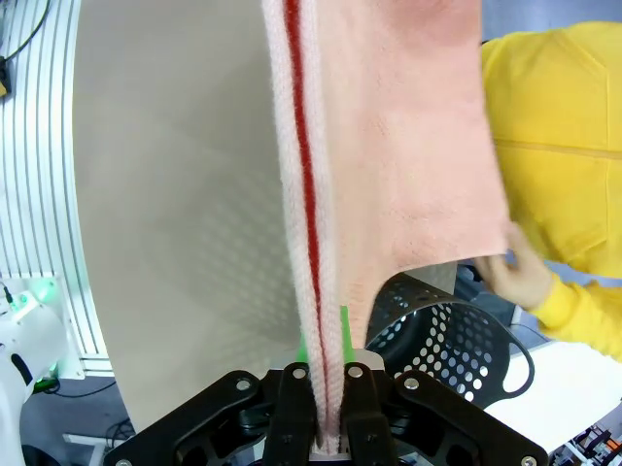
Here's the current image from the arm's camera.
[request] Camera distance of the surface at (218, 65)? No need to be exact.
[reply] 417 mm.
[request] What distance separates the surface at (224, 99) from the camera? No need to be exact.
[reply] 432 mm.
[request] How far off is the surface at (80, 156) from whoever took this picture? No need to be exact.
[reply] 404 mm.
[request] How far does the surface at (490, 383) lie from the point of view of this shot? No need to be exact.
[reply] 417 mm.
[request] Camera distance of the surface at (491, 310)? No need to be exact.
[reply] 1234 mm.
